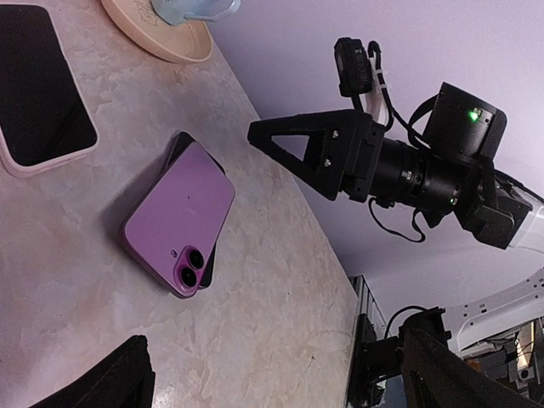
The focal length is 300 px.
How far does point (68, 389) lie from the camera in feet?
0.18

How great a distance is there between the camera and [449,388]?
0.202 ft

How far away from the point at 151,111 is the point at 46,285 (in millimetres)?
192

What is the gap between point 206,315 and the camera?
0.740 feet

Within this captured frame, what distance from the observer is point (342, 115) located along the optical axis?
20.5cm

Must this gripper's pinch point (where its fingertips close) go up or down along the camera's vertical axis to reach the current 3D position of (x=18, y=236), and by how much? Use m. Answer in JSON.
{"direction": "up", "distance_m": 0.033}

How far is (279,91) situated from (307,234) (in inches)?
11.06

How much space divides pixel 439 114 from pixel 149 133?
0.867 feet

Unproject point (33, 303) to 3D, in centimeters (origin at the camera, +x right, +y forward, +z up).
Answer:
(-12.6, 11.7, -5.2)

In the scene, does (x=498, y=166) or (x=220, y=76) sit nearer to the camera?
(x=220, y=76)

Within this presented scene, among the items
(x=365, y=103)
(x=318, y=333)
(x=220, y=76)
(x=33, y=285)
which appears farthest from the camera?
(x=220, y=76)

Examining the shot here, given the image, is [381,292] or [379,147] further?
[381,292]

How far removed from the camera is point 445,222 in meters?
0.54

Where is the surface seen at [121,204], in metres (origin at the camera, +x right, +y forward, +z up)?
(-0.109, 0.198, 0.000)

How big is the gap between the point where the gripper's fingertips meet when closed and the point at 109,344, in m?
0.12

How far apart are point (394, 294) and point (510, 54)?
0.57 m

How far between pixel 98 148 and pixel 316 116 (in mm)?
164

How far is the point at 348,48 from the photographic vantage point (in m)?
0.23

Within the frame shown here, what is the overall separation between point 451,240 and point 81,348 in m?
0.64

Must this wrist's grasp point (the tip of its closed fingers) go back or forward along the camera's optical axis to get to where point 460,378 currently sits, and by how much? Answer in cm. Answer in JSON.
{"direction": "back", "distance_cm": 3.6}

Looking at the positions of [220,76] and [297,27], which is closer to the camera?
[220,76]

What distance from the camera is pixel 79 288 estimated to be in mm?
145

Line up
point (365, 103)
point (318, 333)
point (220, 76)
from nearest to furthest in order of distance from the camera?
point (365, 103) → point (318, 333) → point (220, 76)

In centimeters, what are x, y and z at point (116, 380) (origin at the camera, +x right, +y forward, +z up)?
(-4.6, 6.9, -5.1)

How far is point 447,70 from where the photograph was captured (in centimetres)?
44.0

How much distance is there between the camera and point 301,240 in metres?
0.44

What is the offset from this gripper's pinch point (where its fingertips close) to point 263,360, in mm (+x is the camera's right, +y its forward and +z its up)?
(-10, 162, -96)
